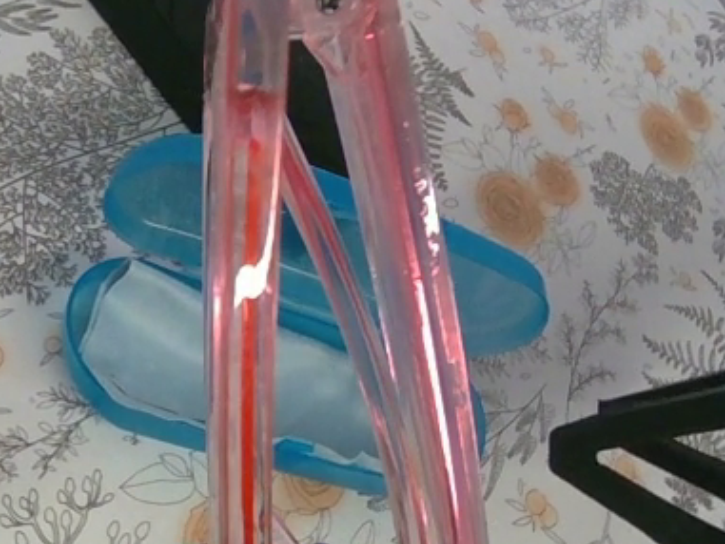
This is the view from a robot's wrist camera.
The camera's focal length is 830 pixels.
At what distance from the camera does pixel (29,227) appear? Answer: 27.5 centimeters
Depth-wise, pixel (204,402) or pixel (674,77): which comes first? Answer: pixel (204,402)
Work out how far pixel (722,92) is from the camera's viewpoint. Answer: 55.6 centimeters
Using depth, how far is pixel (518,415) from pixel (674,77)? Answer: 27.6 centimeters
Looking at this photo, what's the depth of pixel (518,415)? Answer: 36.2 centimeters
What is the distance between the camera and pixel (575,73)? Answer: 48.0 centimeters
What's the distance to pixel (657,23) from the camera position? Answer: 54.7 centimeters
